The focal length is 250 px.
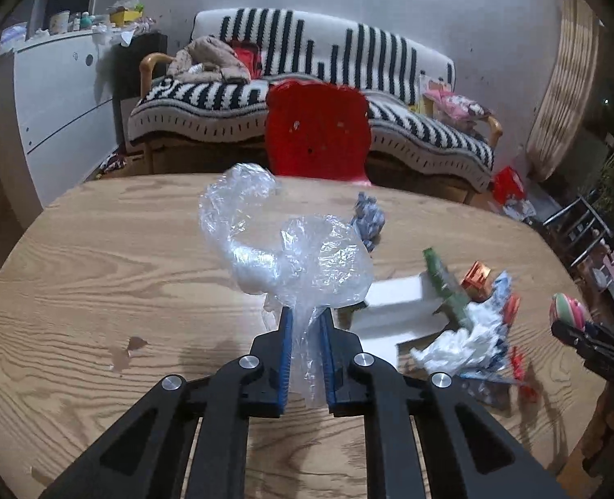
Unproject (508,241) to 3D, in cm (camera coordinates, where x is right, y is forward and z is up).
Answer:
(43.1, 40.7, 1.8)

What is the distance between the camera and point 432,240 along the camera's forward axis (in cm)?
34.2

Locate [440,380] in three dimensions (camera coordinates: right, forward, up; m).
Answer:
(0.042, 0.062, -0.041)

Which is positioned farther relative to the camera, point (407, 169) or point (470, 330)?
point (407, 169)

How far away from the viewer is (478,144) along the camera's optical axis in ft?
3.063

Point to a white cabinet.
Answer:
[61,109]

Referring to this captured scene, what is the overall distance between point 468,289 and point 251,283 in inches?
10.45

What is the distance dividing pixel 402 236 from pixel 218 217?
0.270 metres

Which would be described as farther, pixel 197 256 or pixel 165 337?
pixel 197 256

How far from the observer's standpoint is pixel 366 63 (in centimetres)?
108.7

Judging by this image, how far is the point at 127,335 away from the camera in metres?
0.169

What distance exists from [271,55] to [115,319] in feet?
4.525

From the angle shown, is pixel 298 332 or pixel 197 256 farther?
pixel 197 256

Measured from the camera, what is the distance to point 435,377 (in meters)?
0.064

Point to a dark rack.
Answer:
[578,227]

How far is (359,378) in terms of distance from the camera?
71 mm

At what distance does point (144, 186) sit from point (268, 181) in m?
0.287

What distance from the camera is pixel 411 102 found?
118.9 cm

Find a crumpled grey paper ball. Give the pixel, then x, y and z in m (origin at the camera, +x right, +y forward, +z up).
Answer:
(367,221), at (0.075, 0.302, 0.035)

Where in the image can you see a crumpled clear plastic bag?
(284, 248)

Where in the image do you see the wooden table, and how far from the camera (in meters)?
[97,271], 0.203 meters

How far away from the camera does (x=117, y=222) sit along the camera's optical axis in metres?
0.259
